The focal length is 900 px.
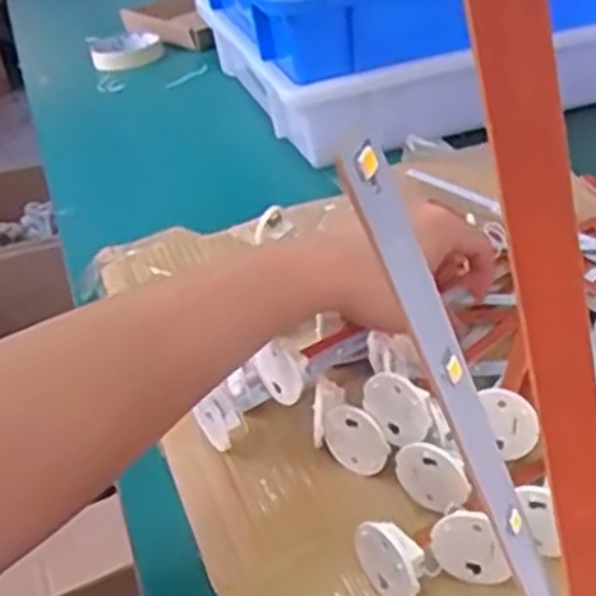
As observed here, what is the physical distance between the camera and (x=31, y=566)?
0.943 m

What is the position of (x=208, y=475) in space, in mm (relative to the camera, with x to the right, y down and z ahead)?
(-46, 92, 467)

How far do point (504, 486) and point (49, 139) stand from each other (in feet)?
3.814

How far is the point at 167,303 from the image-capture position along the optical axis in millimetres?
395

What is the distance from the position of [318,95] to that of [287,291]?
1.105 ft

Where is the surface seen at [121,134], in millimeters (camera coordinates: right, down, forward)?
(-218, -203, 1160)

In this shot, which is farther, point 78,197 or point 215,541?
point 78,197

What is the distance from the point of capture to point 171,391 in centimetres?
40.5

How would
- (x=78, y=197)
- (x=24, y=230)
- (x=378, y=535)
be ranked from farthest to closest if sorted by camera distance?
(x=24, y=230) → (x=78, y=197) → (x=378, y=535)

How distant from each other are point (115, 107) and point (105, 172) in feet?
0.562

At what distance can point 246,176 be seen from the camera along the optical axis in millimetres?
1291

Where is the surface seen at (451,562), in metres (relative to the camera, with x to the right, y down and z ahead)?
(0.067, 0.116, 0.387)

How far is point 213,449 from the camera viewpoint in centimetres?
47.8

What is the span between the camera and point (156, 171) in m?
1.260

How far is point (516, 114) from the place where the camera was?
4.16 inches

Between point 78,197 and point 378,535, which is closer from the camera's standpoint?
point 378,535

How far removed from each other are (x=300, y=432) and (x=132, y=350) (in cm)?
13.8

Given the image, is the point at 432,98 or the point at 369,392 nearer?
the point at 369,392

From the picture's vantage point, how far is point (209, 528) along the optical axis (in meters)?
0.442

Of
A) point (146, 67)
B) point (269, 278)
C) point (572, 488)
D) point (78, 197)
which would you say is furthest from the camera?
point (78, 197)

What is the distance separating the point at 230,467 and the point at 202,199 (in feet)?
2.939

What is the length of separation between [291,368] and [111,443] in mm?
119

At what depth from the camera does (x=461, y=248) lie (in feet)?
1.651
